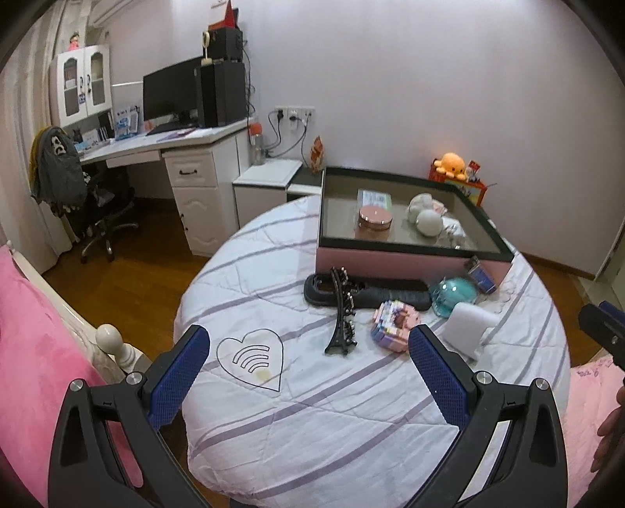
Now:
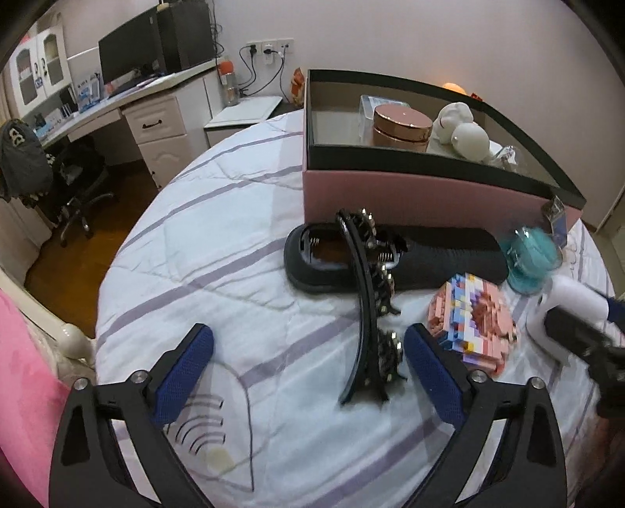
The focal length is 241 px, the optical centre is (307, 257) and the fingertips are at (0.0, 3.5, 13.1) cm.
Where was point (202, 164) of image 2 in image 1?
[253, 229]
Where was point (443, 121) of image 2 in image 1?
[411, 208]
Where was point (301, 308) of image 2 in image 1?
[310, 311]
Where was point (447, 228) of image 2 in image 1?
[394, 279]
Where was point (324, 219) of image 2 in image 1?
[325, 271]
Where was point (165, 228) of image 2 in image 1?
[236, 266]
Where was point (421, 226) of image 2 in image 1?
[378, 278]
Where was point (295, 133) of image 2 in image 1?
[312, 215]
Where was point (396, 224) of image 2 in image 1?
[364, 276]
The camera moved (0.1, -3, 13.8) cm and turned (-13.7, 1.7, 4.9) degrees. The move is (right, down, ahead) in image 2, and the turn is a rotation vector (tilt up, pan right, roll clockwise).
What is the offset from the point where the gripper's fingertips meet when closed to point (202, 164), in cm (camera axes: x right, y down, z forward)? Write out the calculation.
Same point in image 1: (253, 229)
Lens distortion: too large to triangulate
Depth by eye ≈ 20.4 cm
Right of the camera ≈ -10.1 cm
Down from the camera ≈ -9.0 cm
Offset = (right, down, depth) − fingertips = (-10.1, -9.0, 20.4) − (0.0, 3.5, 13.1) = (-10.1, -12.5, 7.3) cm
Is that point where the fingertips would close? no
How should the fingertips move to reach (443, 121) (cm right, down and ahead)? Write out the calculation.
Same point in image 1: (411, 208)
Lens distortion: too large to triangulate
Depth by eye ≈ 20.2 cm
Right of the camera ≈ 14.9 cm
Down from the camera ≈ -14.9 cm
Offset = (right, down, depth) − fingertips = (14.9, -14.9, 20.2) − (0.0, 3.5, 13.1) = (14.9, -18.4, 7.1) cm
Is that point where the fingertips would close? no
